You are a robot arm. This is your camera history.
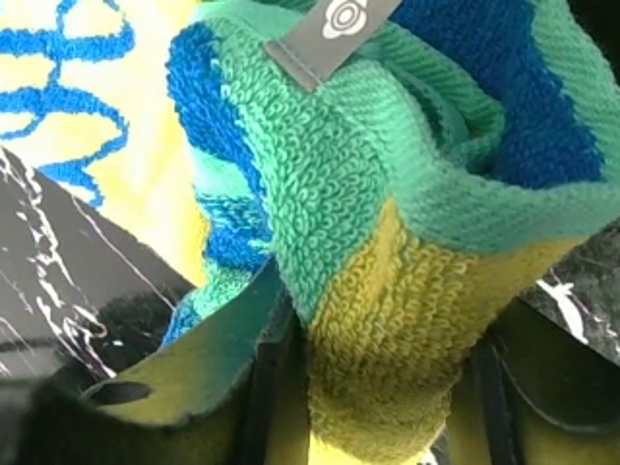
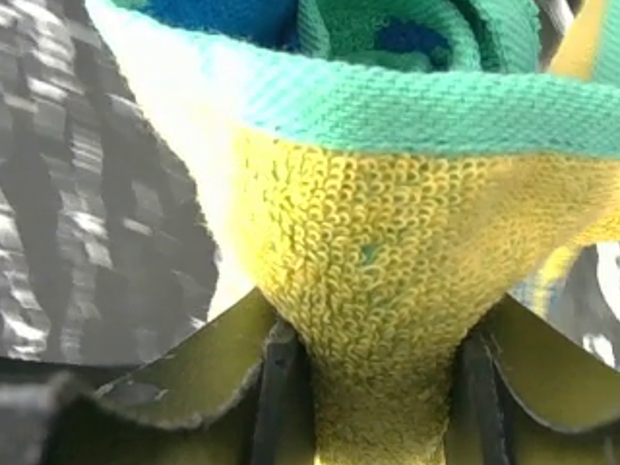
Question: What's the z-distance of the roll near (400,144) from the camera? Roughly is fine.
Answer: 0.07 m

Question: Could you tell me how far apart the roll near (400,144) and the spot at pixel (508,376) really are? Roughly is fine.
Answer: 0.03 m

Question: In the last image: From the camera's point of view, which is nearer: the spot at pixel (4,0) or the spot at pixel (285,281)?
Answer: the spot at pixel (285,281)

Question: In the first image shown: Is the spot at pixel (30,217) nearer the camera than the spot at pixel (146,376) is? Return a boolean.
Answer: false

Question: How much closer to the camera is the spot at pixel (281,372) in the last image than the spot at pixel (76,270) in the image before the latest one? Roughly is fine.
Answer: 0.21 m

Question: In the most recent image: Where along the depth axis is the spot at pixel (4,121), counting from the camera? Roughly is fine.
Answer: 0.40 m

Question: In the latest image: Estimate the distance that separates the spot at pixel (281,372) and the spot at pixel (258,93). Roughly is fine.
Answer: 0.03 m

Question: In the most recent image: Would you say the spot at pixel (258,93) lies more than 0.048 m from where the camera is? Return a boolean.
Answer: true

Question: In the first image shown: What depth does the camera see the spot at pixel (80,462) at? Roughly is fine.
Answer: 0.04 m

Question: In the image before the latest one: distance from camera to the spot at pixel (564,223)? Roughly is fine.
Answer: 0.09 m

